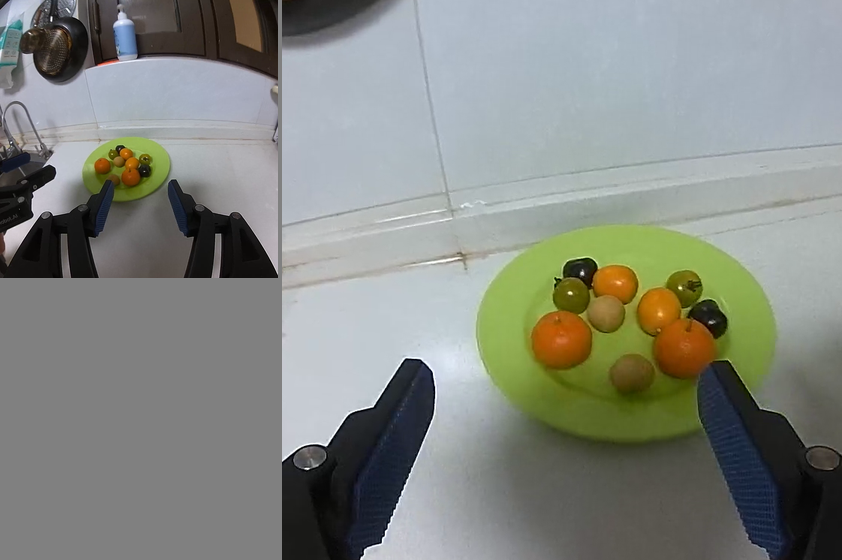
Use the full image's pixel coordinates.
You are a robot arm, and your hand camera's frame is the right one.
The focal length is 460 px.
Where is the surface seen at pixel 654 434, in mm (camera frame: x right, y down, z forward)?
(53, 90, 253)

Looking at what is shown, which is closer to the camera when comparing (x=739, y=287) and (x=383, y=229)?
(x=739, y=287)

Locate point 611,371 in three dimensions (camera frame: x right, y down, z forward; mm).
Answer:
(32, 59, 292)

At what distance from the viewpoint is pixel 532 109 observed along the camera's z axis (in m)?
0.366

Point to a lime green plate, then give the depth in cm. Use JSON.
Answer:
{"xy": [743, 338], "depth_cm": 30.7}

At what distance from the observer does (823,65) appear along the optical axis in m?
0.383

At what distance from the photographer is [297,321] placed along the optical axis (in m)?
0.368

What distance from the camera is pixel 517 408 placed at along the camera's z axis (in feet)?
0.972

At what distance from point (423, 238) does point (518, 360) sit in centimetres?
16.5

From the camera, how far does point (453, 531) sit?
0.229 meters

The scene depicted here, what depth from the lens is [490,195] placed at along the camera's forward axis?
40.9 cm

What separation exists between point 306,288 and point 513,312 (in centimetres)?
22.3

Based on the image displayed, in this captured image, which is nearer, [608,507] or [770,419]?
[770,419]

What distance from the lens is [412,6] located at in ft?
0.953

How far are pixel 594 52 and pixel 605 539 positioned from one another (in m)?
0.350

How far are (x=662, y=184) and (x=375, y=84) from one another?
10.79 inches

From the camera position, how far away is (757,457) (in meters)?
0.078

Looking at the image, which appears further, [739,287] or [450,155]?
[450,155]
